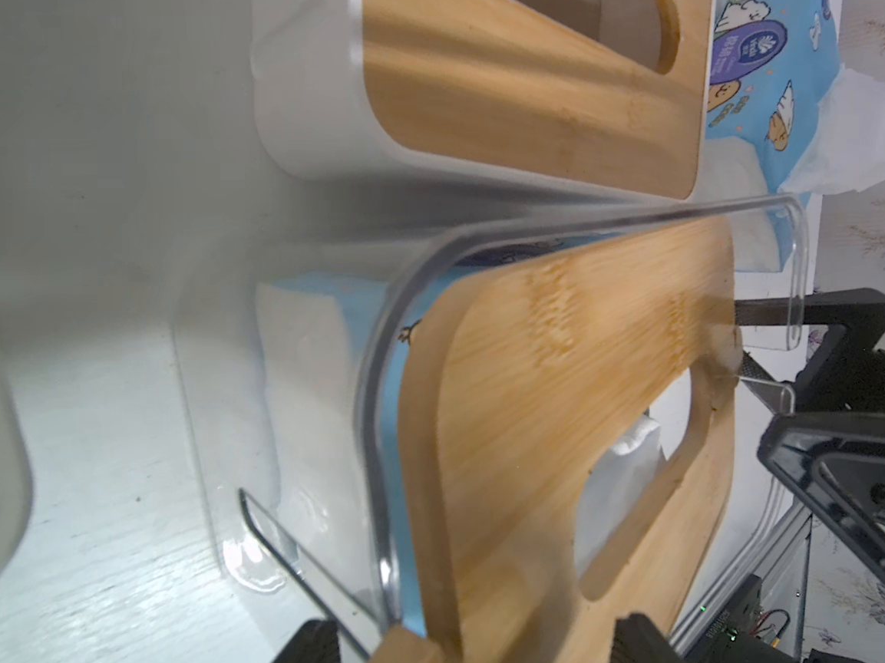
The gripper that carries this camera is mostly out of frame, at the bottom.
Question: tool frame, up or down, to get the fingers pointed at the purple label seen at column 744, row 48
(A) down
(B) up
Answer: (B) up

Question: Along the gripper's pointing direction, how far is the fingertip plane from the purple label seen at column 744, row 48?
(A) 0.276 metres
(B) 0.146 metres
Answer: (A) 0.276 metres

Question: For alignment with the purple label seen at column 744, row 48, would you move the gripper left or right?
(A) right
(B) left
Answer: (A) right

